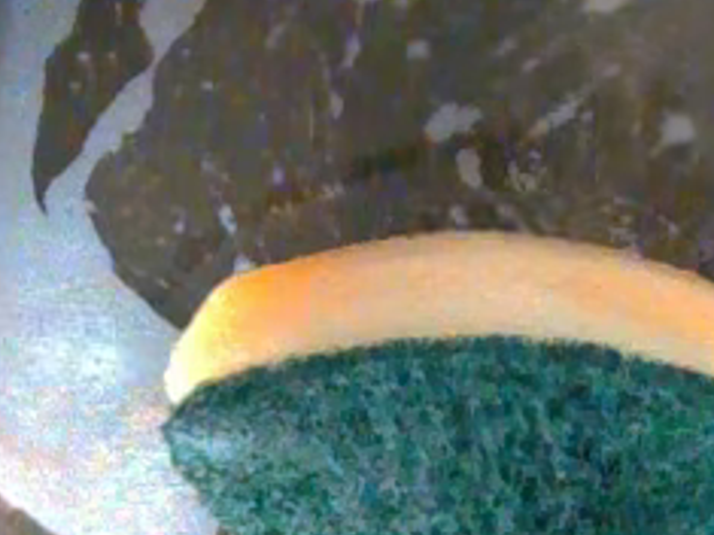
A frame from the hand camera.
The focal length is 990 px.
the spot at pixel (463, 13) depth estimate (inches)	5.1
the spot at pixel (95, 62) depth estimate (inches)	5.5
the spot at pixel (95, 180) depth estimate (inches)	5.6
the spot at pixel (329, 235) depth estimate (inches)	5.3
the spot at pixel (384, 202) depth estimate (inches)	5.3
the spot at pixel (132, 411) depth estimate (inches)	5.7
